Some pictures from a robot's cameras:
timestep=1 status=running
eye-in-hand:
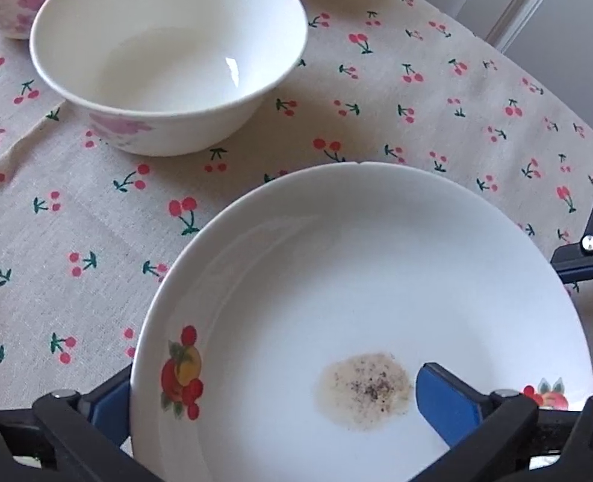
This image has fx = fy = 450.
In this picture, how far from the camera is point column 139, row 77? The distance between the lens and point column 139, row 77 is 7.9 inches.
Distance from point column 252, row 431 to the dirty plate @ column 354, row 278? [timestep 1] A straight line from the dirty plate @ column 354, row 278 to point column 252, row 431 would be 2.6 inches long.
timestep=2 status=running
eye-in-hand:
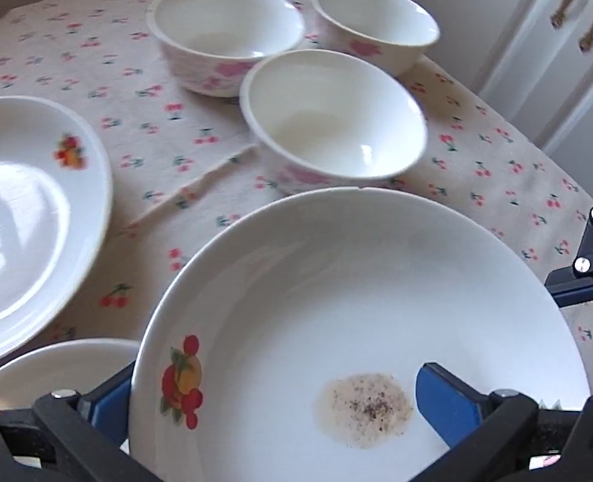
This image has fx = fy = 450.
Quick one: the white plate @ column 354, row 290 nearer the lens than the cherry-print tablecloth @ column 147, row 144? Yes
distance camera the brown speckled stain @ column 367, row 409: The camera's distance to the brown speckled stain @ column 367, row 409 comes out to 5.9 inches.
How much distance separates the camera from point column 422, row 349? In this image, the depth of point column 422, row 349 is roughly 6.5 inches.
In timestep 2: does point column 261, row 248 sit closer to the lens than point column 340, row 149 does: Yes
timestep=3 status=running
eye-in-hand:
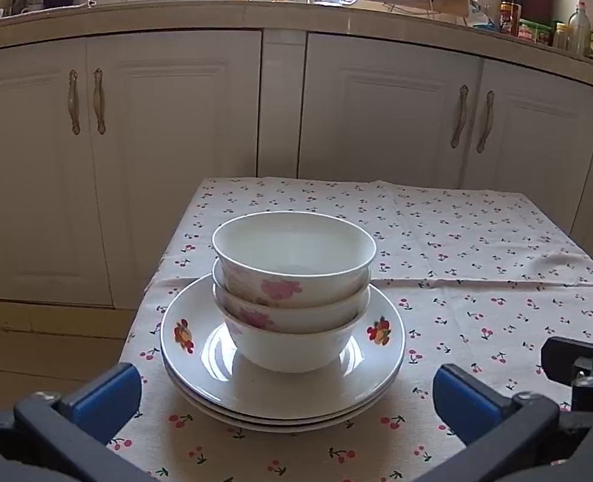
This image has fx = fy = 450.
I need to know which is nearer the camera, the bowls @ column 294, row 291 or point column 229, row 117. Between point column 229, row 117 and the bowls @ column 294, row 291, the nearer to the camera turns out to be the bowls @ column 294, row 291.
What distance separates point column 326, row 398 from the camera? Point column 326, row 398 appears at a camera distance of 11.0 inches.
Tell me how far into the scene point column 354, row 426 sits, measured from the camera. Point column 354, row 426 has a depth from the camera of 11.4 inches.
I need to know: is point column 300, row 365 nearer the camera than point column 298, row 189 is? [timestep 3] Yes
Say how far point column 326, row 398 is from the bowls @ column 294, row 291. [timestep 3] The bowls @ column 294, row 291 lie at a distance from point column 326, row 398 of about 3.2 inches.
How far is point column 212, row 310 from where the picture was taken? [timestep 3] The range from the camera to point column 212, row 310 is 14.2 inches.
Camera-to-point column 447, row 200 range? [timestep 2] Point column 447, row 200 lies at roughly 12.0 inches from the camera.
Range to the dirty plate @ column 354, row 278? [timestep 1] From the look of it, the dirty plate @ column 354, row 278 is 6.5 inches from the camera.
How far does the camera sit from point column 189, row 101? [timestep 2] Point column 189, row 101 lies at roughly 12.0 inches from the camera.
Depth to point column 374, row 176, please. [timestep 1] From the look of it, point column 374, row 176 is 6.3 inches from the camera.
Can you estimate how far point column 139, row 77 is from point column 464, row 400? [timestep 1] The distance separating point column 464, row 400 and point column 139, row 77 is roughly 7.7 inches.
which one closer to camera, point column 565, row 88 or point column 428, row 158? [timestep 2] Of point column 565, row 88 and point column 428, row 158, nearest the camera position is point column 428, row 158.
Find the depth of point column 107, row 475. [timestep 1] Point column 107, row 475 has a depth from the camera of 2.5 inches.
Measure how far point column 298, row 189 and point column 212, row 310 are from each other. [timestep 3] distance from point column 298, row 189 to point column 212, row 310 is roughly 13.4 inches
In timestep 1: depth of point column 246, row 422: The photo places point column 246, row 422 at a depth of 5.5 inches.
